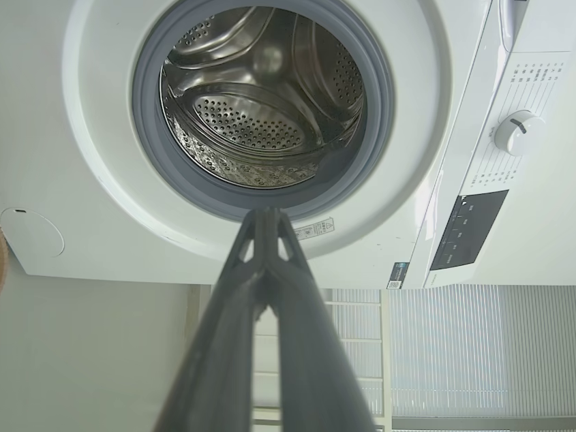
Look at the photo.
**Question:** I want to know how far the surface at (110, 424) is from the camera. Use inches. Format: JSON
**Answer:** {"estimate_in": 38.9}

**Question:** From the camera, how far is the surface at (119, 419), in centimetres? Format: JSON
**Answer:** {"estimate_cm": 104.4}

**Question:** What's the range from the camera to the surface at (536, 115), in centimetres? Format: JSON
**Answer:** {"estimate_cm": 42.3}

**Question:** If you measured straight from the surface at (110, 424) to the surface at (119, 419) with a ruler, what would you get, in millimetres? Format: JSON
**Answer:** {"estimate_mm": 59}

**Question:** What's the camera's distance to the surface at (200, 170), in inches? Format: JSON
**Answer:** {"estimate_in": 20.9}

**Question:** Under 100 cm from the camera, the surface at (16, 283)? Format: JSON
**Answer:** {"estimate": true}

